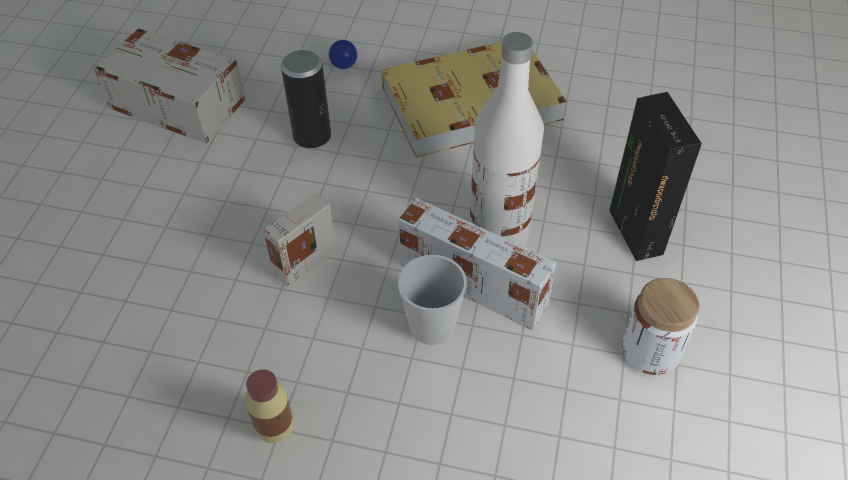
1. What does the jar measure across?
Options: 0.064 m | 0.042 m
0.064 m
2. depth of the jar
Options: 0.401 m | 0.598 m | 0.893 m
0.893 m
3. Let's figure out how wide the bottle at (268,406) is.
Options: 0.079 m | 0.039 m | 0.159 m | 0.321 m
0.039 m
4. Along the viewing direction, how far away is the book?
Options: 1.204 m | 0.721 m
1.204 m
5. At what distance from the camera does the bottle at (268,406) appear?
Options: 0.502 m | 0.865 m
0.865 m
